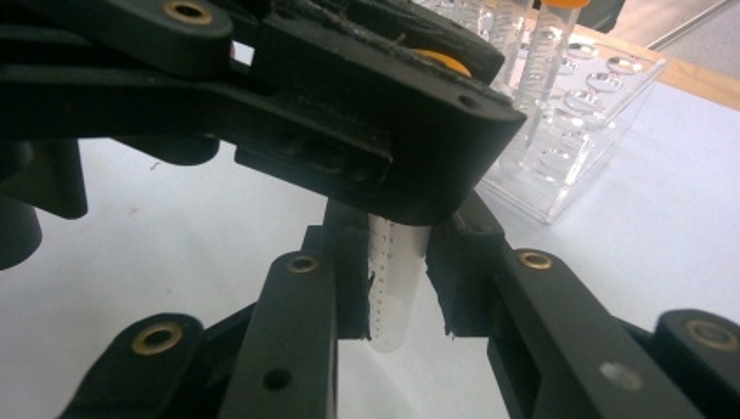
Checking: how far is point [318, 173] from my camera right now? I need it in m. It's roughly 0.066 m from the lens.
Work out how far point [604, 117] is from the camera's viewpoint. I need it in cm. The camera is 17.6 cm from point [604, 117].
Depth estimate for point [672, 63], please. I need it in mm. Looks like 379 mm.
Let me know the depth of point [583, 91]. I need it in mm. Somewhere near 190 mm.
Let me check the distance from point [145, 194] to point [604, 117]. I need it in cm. They're about 26.6 cm apart.
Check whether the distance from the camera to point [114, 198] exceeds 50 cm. No
